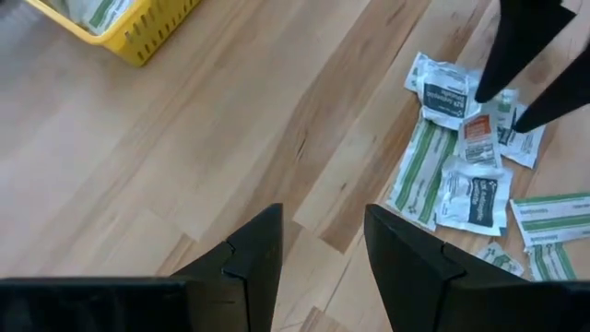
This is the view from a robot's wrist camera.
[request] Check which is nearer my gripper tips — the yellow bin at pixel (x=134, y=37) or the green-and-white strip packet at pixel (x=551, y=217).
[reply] the yellow bin
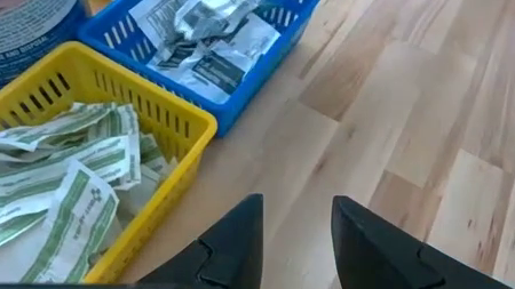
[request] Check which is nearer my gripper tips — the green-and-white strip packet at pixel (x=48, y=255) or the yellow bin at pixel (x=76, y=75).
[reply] the green-and-white strip packet
